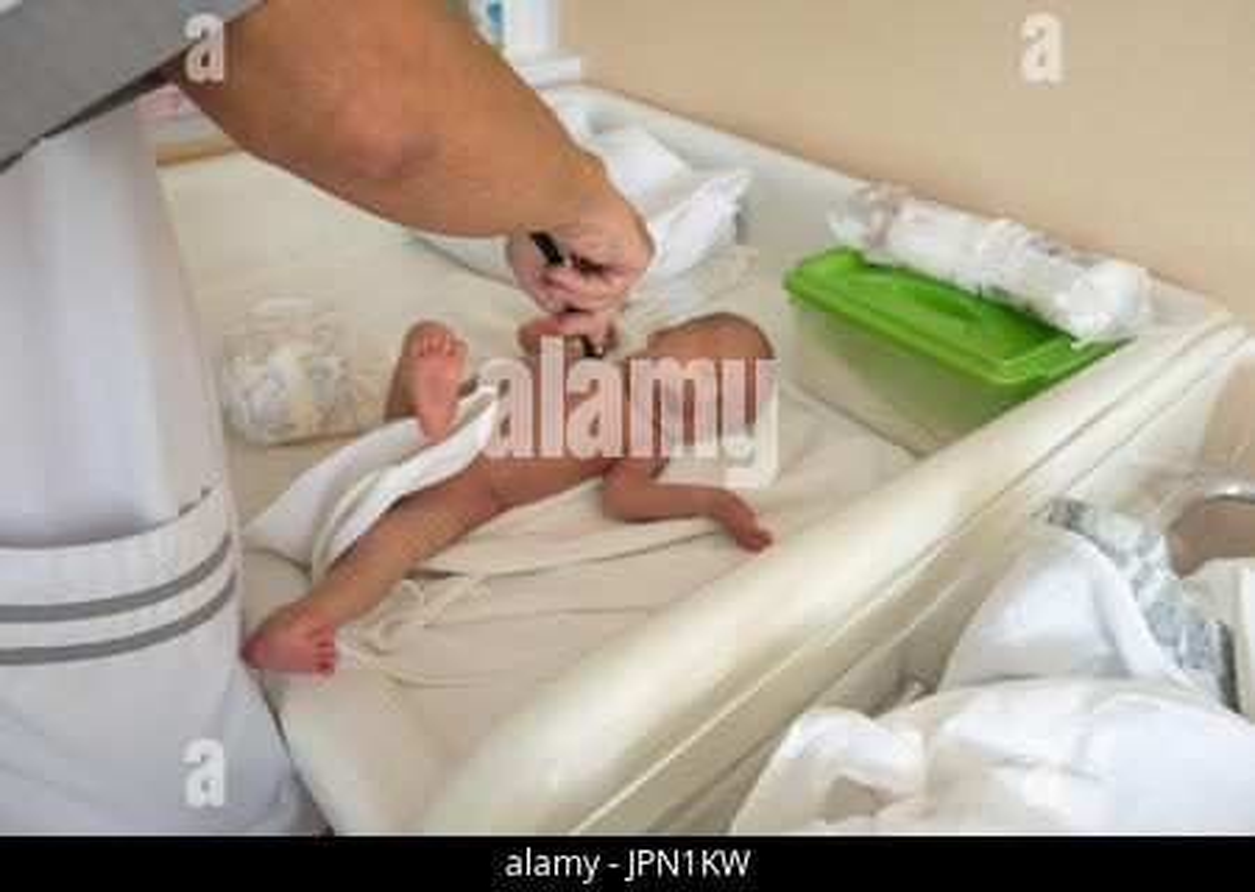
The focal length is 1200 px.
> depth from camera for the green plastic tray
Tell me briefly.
About 90.0 centimeters.
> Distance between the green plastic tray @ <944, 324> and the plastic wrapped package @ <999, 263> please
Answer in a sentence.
It's about 6.2 centimeters.
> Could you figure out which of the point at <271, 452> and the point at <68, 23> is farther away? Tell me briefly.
The point at <271, 452>.
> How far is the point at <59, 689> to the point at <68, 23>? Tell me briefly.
About 30.3 centimeters apart.
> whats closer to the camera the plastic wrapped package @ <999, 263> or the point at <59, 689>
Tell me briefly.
Closer: the point at <59, 689>
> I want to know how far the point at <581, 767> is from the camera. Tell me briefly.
About 54.1 centimeters.
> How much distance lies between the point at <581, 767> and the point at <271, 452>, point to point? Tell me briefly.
Straight line: 47.1 centimeters.
